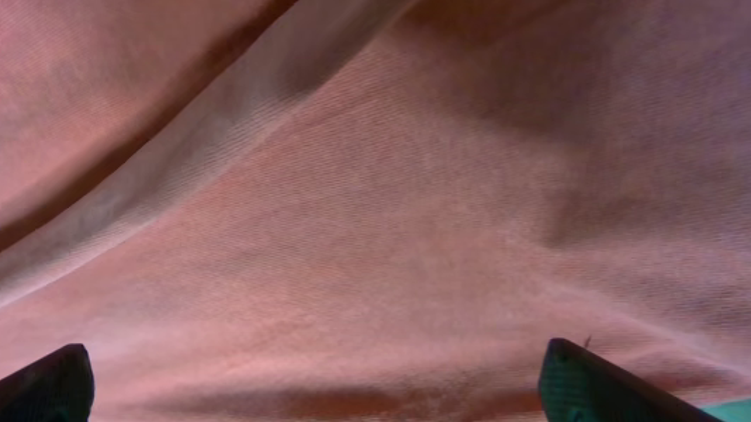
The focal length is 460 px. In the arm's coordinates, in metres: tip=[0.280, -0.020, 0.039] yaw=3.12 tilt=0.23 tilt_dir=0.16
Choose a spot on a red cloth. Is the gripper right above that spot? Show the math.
Red cloth: at (331, 228)
Spot straight below the gripper: (351, 250)
Gap right in the picture ≈ -0.007 m
Gap up in the picture ≈ 0.007 m
Picture right, in the arm's axes = (cos(yaw), sin(yaw)) = (cos(3.12), sin(3.12)) = (-1.000, 0.022)
Picture up, in the arm's axes = (-sin(yaw), cos(yaw)) = (-0.022, -1.000)
Move = gap right * picture right + gap up * picture up = -0.007 * (-1.000, 0.022) + 0.007 * (-0.022, -1.000) = (0.007, -0.007) m
Goal = tip + move = (0.280, -0.020) + (0.007, -0.007) = (0.287, -0.027) m
Distance to move = sqrt(0.007^2 + (-0.007)^2) = 0.010 m
Lined up (within 0.02 m)? 0.010 < 0.02, so yes
